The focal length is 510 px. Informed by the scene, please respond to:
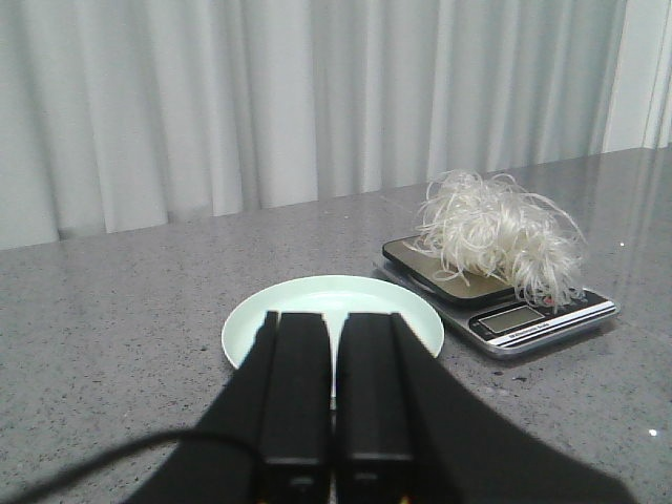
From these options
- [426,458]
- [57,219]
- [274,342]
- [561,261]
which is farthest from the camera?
[57,219]

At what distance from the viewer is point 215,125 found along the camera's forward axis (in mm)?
723

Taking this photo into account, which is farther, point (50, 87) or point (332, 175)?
point (332, 175)

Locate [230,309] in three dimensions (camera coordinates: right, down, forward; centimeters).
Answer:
(-10.4, 7.9, 50.4)

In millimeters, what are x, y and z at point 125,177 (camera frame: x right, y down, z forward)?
(-284, -68, 695)

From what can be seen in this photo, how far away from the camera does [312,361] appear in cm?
9.5

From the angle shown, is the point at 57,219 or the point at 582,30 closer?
the point at 57,219

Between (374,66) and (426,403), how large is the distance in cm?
78.0

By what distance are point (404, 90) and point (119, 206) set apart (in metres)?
0.48

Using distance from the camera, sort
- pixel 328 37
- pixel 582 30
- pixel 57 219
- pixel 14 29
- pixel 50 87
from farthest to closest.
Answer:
pixel 582 30 → pixel 328 37 → pixel 57 219 → pixel 50 87 → pixel 14 29

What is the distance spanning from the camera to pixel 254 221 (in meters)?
0.74

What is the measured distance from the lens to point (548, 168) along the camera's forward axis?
3.255ft

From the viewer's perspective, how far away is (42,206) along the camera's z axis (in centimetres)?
67.1

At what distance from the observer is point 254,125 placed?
30.95 inches

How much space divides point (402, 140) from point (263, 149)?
250 mm

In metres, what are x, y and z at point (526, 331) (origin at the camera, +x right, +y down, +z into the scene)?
(0.154, 0.083, 0.421)

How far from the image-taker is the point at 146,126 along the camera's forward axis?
68.9cm

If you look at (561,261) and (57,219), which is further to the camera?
(57,219)

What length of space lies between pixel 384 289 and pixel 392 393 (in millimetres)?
410

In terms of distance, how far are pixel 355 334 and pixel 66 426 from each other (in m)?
0.33

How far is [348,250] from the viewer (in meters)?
0.63

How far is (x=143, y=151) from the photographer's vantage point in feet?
2.29
